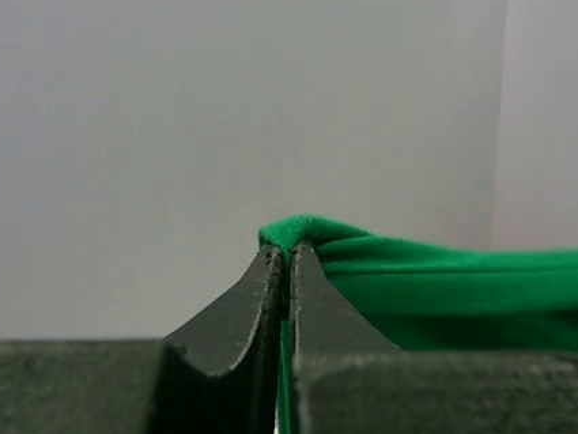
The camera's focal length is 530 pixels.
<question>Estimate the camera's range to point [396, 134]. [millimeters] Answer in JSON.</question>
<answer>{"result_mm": 940}</answer>
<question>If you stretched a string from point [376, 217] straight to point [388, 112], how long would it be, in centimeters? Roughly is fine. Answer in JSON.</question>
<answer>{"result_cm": 19}</answer>
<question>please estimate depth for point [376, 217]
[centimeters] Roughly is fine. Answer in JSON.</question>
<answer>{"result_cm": 97}</answer>
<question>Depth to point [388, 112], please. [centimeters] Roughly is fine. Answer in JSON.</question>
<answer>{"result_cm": 92}</answer>
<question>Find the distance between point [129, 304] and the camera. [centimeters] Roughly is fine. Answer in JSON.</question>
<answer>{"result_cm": 80}</answer>
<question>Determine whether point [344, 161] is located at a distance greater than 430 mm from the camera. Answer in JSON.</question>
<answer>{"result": true}</answer>
